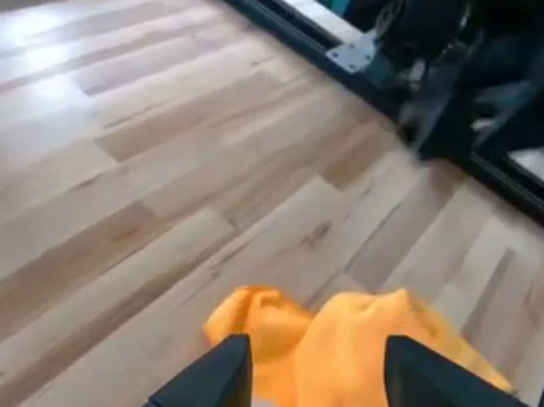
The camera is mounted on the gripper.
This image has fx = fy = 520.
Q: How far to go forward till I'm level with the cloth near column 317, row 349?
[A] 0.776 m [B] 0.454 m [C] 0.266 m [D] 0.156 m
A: [C]
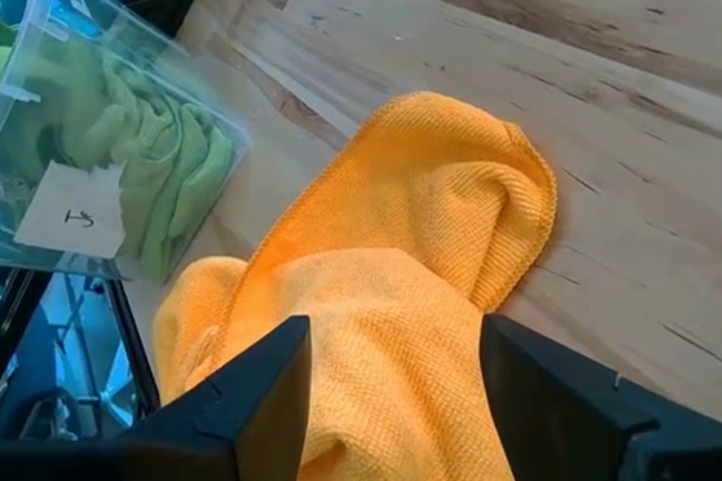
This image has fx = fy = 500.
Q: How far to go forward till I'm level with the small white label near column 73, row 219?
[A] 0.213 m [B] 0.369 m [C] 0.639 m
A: [A]
